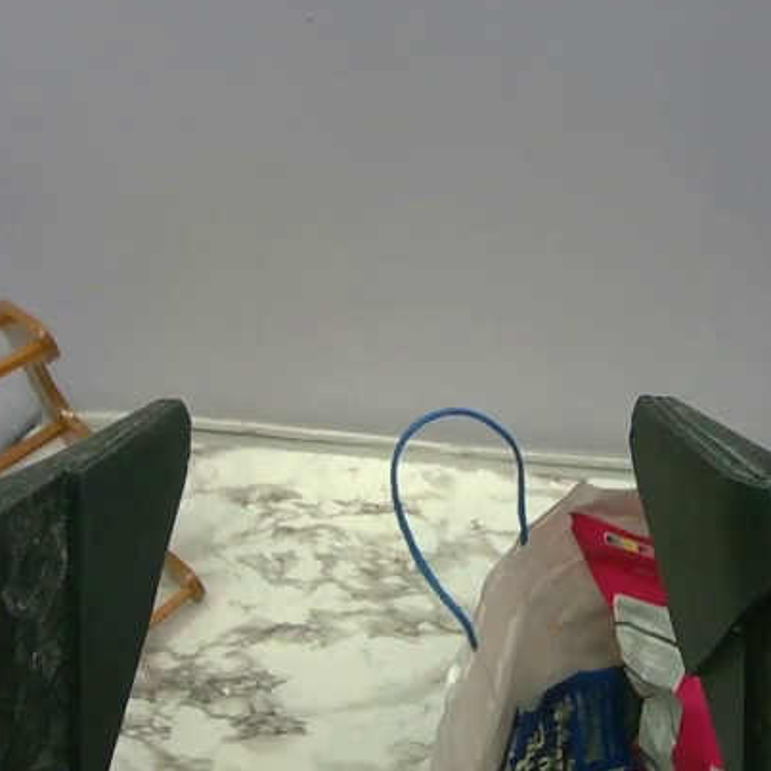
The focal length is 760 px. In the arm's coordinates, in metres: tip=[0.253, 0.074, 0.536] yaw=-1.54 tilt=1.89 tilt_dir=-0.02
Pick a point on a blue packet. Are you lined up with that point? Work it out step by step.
Blue packet: at (565, 727)
Going straight down, the gripper lands: below the picture
Offset right in the picture ≈ 0.043 m
Offset up in the picture ≈ 0.158 m
Picture right, in the arm's axes = (cos(yaw), sin(yaw)) = (cos(-1.54), sin(-1.54)) = (0.031, -1.000)
Picture up, in the arm's axes = (-sin(yaw), cos(yaw)) = (1.000, 0.031)
Move = offset right * picture right + offset up * picture up = 0.043 * (0.031, -1.000) + 0.158 * (1.000, 0.031) = (0.159, -0.038) m
Target = tip + move = (0.253, 0.074) + (0.159, -0.038) = (0.412, 0.036) m
Distance to move = sqrt(0.159^2 + (-0.038)^2) = 0.163 m
Lined up (within 0.02 m)? 0.163 >= 0.02, so no
